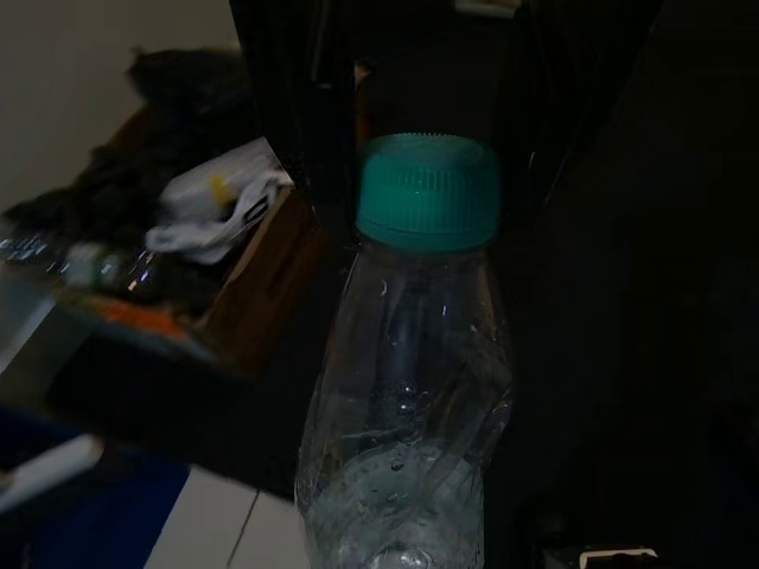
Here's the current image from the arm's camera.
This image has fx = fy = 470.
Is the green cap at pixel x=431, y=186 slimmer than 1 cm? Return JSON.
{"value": false}
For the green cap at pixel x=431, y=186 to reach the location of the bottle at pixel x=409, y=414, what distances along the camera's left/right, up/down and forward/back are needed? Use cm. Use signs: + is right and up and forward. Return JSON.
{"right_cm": -0.2, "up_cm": -4.6, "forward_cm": 3.2}
